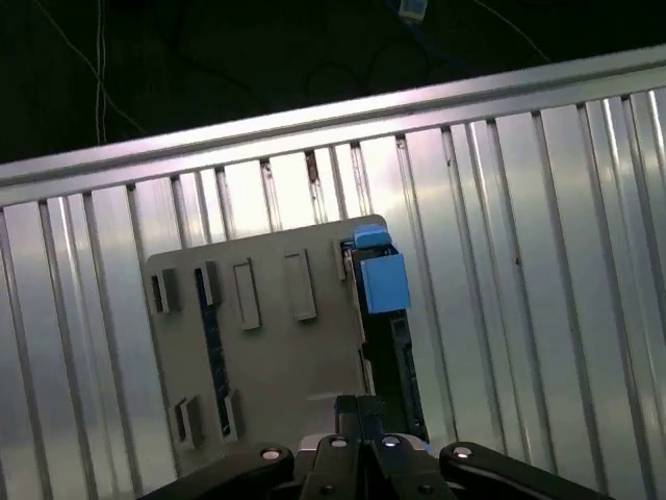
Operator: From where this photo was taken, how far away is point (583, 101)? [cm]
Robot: 35.6 cm, roughly.
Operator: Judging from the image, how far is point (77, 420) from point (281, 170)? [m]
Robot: approx 0.284 m
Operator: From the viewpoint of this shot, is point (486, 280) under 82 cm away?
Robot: Yes
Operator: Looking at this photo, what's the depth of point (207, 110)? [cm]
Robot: About 116.4 cm from the camera.
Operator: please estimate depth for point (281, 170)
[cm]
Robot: Somewhere near 35.9 cm.
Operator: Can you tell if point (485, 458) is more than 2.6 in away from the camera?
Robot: Yes
